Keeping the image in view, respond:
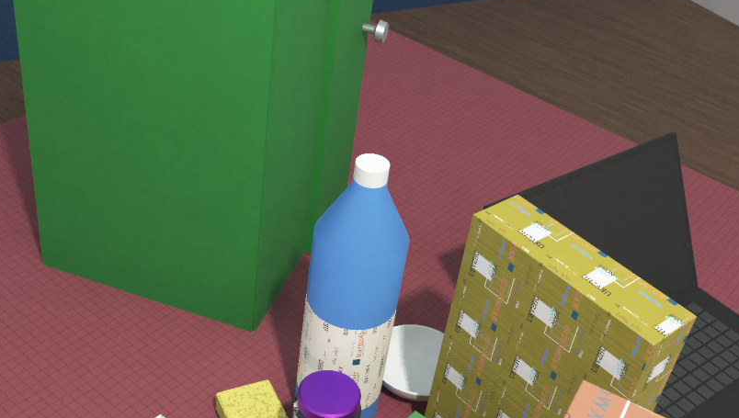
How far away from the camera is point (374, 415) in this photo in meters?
0.943

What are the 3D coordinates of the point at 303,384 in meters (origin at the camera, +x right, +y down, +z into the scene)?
(-0.059, 0.157, 0.805)

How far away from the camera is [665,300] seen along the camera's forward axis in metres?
0.704

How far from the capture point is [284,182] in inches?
38.59

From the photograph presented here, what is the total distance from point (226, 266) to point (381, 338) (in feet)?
0.729

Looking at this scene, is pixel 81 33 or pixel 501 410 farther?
pixel 81 33

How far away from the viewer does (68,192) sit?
100.3 cm

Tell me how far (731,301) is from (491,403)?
20.43 inches

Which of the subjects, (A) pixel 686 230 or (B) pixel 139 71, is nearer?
(B) pixel 139 71

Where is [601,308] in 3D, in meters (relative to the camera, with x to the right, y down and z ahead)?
(0.177, 0.076, 0.689)

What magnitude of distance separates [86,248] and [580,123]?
34.06 inches

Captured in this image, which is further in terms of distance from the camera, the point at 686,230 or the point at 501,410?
the point at 686,230

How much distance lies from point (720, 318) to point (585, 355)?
505mm

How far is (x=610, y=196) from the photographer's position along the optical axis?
108.1 cm

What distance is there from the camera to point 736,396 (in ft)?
3.389

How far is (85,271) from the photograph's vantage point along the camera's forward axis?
3.492 feet

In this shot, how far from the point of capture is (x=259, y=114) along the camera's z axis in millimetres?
868
